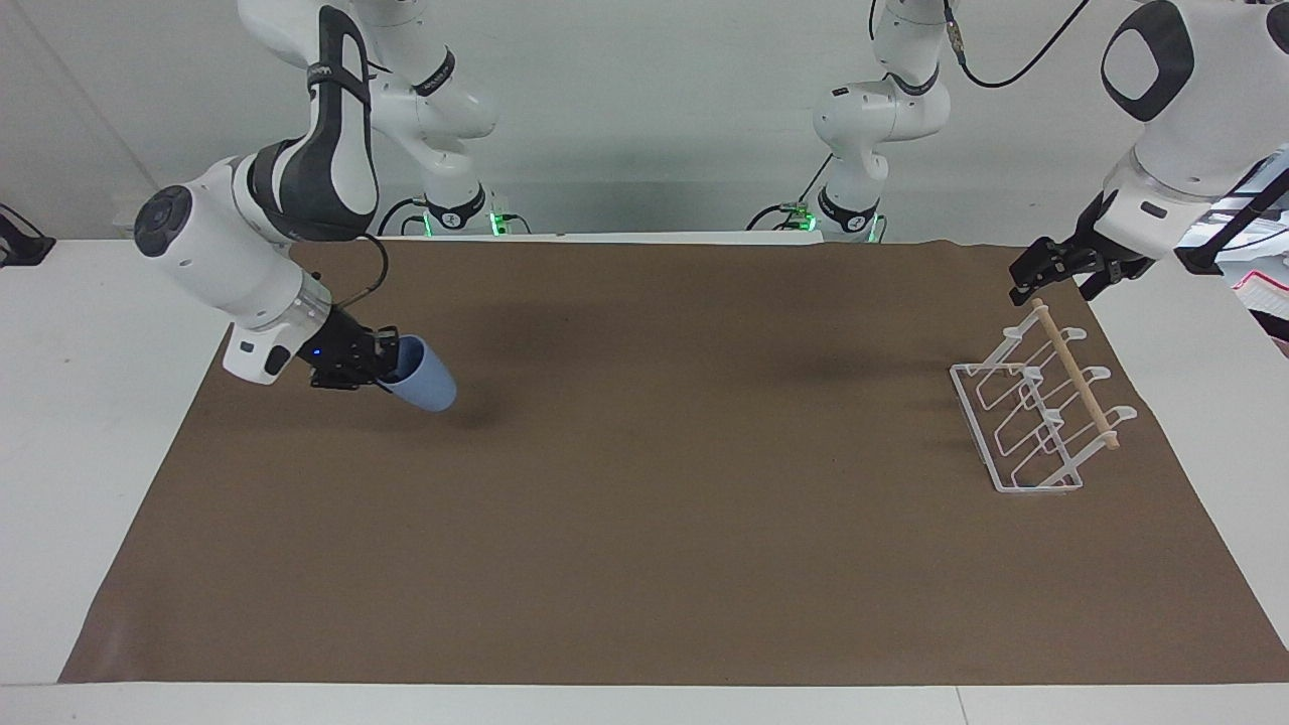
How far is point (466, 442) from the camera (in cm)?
97.6
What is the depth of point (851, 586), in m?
0.858
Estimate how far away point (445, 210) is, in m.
1.270
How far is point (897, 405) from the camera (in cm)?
102.0
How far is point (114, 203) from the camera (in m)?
1.850
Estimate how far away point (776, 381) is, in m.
1.056
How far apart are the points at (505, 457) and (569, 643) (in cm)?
29.4
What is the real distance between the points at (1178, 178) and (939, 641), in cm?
59.8
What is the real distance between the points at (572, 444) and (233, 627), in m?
0.507
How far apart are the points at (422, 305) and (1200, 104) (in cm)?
107.7
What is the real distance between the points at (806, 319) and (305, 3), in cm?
86.6
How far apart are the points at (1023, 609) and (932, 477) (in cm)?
20.6
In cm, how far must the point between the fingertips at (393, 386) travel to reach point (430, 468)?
15.9
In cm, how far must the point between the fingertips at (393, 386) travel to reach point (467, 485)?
18.9
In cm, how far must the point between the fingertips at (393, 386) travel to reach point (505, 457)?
20.3
